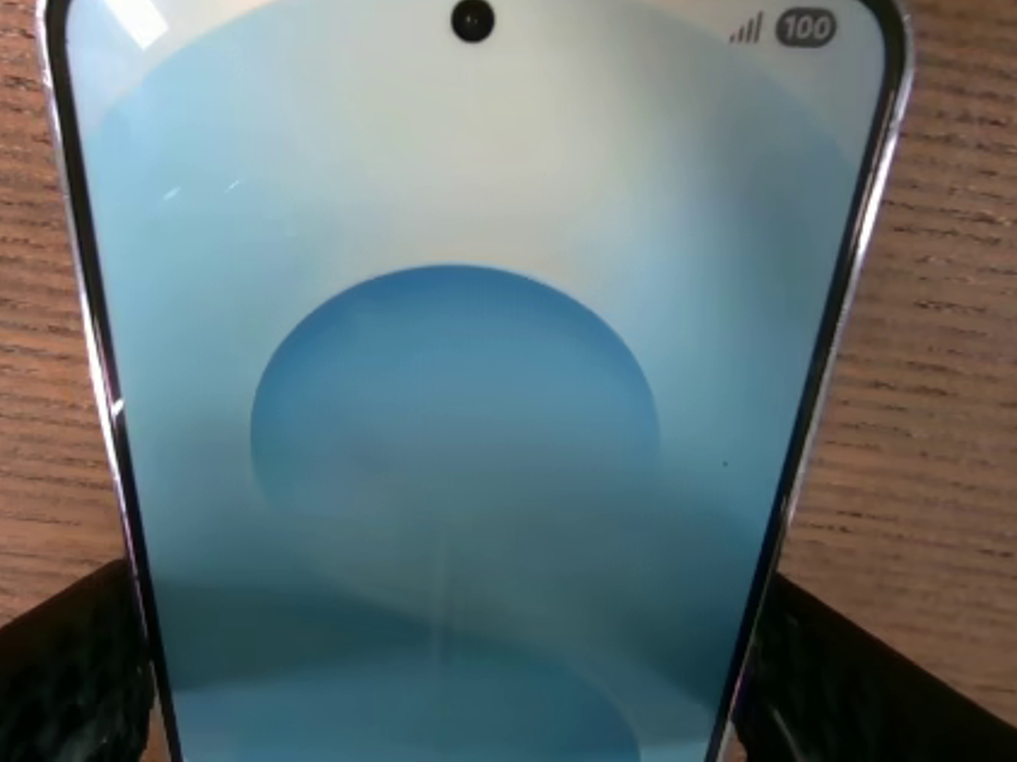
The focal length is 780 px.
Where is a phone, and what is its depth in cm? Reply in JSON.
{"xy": [475, 174], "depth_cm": 6.5}
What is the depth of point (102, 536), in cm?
9.4
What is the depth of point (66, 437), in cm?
8.9
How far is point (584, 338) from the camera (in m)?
0.071
